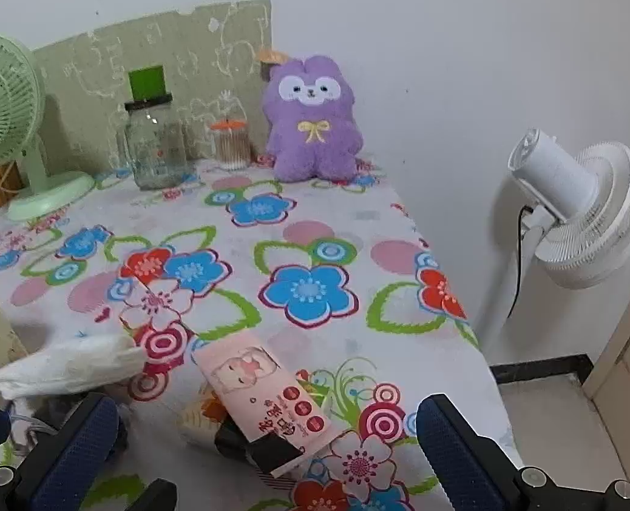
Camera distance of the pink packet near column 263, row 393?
0.18 metres
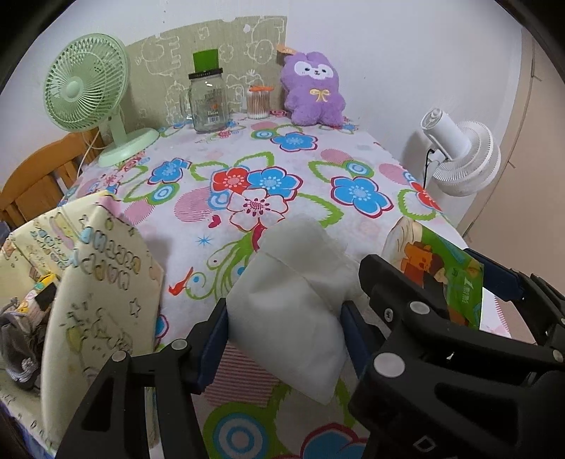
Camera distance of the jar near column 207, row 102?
0.34 metres
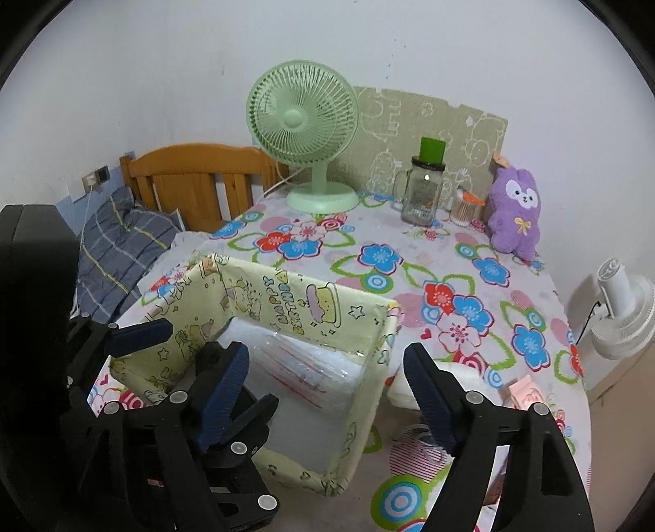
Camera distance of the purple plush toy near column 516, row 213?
0.41 metres
